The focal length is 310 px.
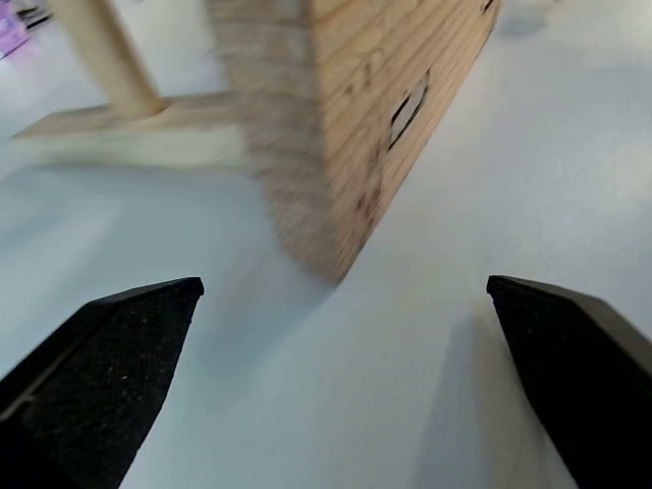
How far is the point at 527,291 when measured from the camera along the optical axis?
0.08 m

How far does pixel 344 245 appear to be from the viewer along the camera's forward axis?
0.10m

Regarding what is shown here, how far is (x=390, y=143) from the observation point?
111 mm

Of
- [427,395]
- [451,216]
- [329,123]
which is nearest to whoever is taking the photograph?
[329,123]

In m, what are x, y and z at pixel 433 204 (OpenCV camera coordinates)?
(0.043, -0.026, 0.134)

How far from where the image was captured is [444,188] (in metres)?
0.14

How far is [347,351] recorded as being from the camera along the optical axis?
99mm

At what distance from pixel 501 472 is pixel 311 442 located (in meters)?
0.05

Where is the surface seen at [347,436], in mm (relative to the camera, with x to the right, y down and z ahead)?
(3, 47, 85)

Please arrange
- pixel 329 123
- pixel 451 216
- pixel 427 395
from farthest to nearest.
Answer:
pixel 451 216 > pixel 427 395 > pixel 329 123

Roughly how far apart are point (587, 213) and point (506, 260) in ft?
0.13

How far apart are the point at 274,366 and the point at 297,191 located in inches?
2.21

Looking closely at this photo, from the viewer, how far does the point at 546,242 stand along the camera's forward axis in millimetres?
114

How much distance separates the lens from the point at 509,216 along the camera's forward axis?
0.12 meters

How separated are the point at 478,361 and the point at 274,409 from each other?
63mm

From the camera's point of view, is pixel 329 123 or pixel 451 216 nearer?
pixel 329 123

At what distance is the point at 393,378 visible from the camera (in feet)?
0.30

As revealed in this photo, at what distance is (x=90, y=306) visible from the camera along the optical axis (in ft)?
0.22

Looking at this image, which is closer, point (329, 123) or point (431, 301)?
point (329, 123)

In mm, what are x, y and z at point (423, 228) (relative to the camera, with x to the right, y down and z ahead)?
(36, -15, 126)

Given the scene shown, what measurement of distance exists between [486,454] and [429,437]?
0.046ft

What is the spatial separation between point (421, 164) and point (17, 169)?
270 mm
